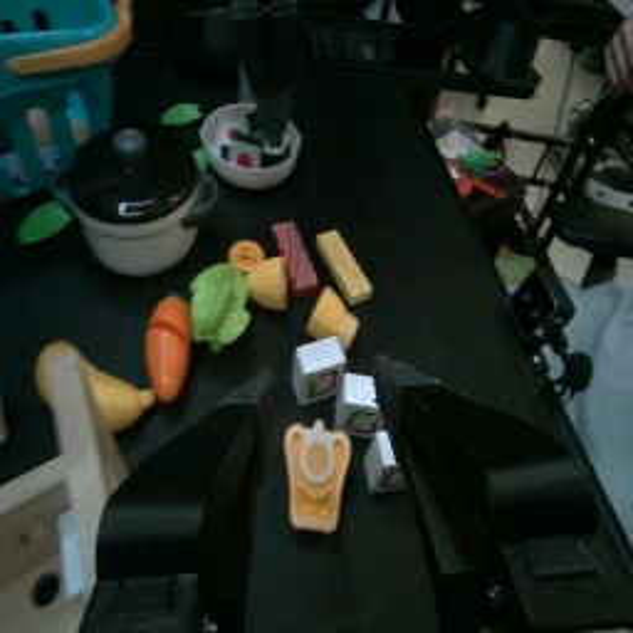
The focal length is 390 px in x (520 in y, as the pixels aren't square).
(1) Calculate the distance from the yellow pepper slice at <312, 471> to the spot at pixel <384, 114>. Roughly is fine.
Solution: roughly 474 mm
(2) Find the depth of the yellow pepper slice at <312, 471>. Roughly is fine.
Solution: I'd say 272 mm.
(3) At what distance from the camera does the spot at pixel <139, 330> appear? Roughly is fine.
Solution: It's roughly 342 mm from the lens.
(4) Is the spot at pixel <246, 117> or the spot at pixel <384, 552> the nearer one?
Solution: The spot at pixel <384, 552> is closer to the camera.
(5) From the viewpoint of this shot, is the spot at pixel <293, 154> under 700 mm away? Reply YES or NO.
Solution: YES
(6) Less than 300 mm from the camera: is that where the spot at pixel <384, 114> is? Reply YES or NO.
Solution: NO
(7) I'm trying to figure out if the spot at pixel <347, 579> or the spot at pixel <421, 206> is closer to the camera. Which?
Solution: The spot at pixel <347, 579>, it seems.
